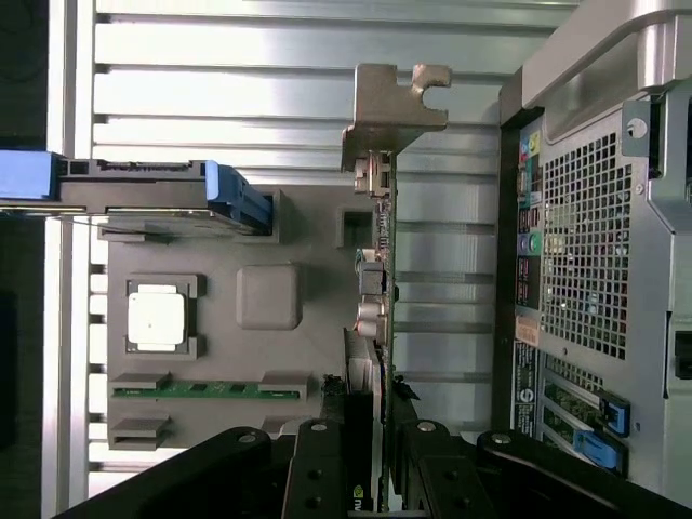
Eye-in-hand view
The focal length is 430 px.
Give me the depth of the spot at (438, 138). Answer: That's 0.339 m.
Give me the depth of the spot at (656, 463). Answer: That's 0.175 m.
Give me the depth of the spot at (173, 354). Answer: That's 0.320 m.
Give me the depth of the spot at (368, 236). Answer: That's 0.310 m.
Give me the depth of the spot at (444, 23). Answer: That's 0.337 m.
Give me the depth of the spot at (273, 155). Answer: That's 0.339 m.
